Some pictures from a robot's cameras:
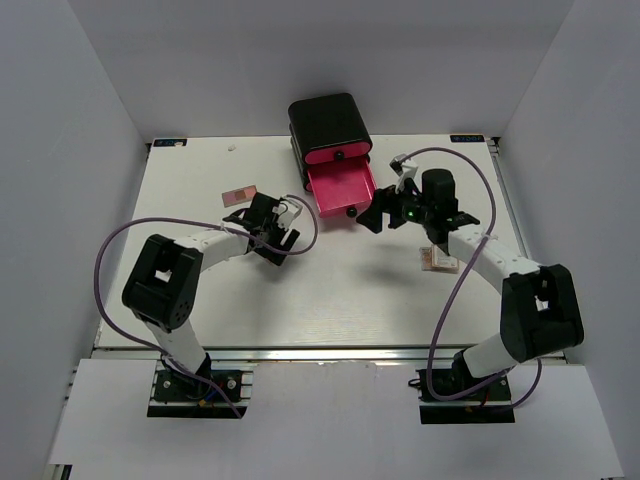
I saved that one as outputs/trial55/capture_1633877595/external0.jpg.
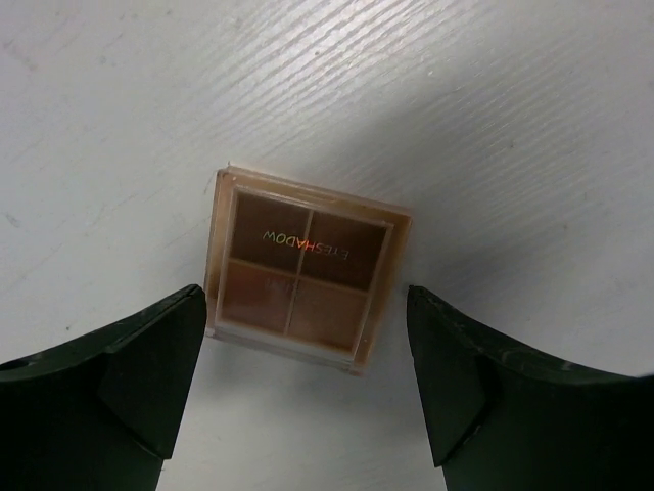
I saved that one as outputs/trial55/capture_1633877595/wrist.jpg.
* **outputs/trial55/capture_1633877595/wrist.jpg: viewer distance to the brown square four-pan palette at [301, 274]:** 15 cm
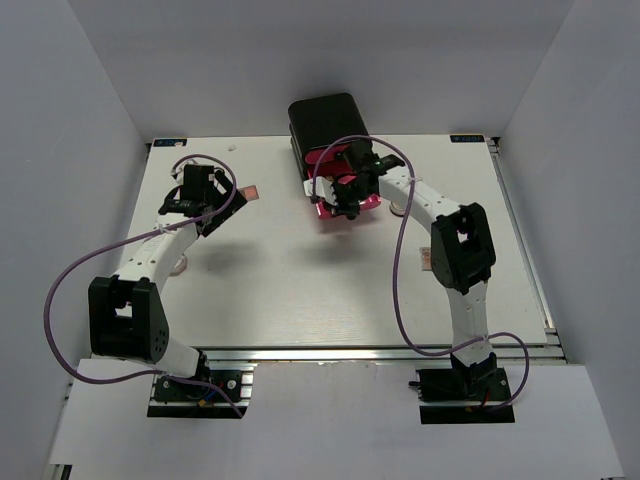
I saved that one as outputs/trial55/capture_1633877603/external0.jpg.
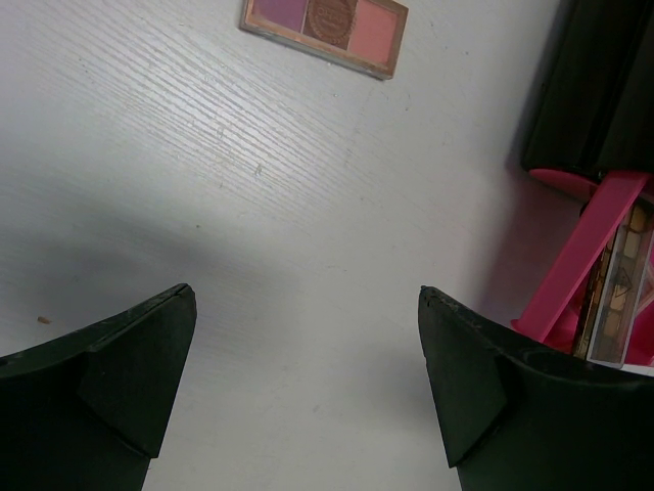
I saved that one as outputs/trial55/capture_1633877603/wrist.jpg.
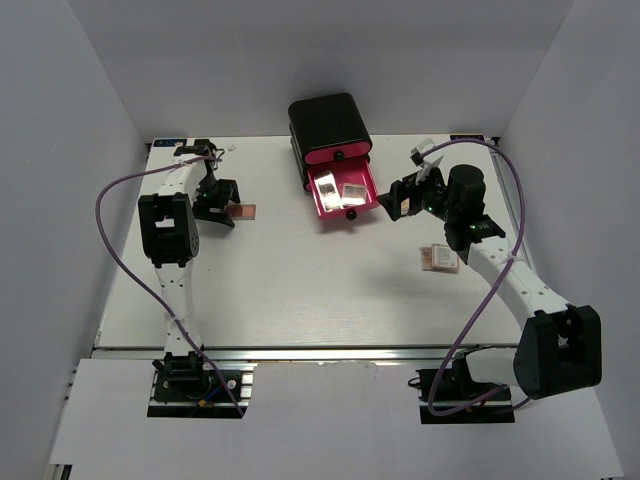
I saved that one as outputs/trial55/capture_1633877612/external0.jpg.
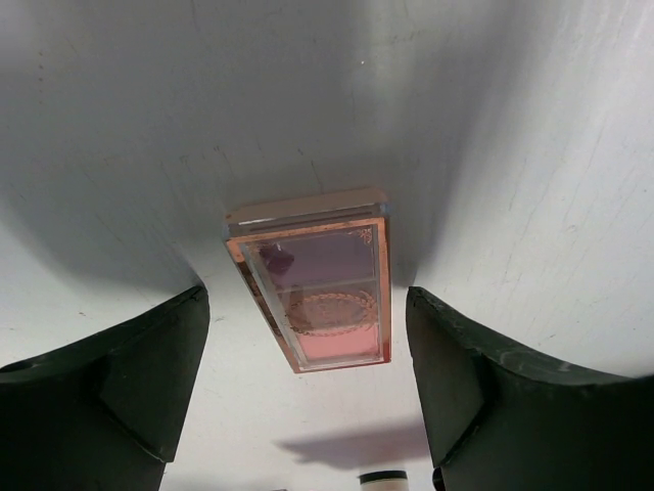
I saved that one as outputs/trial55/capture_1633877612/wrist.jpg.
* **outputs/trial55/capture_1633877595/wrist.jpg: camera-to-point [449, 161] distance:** 13 cm
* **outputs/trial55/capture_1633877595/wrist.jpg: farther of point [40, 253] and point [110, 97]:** Point [40, 253]
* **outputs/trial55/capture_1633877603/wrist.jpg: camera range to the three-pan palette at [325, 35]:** 25 cm
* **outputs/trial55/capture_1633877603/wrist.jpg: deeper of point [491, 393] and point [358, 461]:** Point [358, 461]
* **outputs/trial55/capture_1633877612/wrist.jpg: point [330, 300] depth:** 14 cm
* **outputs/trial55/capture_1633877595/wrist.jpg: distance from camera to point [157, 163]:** 15 cm
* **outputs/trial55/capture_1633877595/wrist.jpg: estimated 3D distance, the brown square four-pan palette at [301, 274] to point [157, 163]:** 7 cm
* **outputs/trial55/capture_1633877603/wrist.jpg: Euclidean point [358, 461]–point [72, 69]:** 36 cm
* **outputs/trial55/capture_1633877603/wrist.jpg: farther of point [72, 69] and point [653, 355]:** Point [653, 355]
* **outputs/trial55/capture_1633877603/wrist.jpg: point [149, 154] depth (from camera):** 23 cm
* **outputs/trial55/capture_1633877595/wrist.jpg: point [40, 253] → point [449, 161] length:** 17 cm
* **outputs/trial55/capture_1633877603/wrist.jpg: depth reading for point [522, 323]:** 32 cm
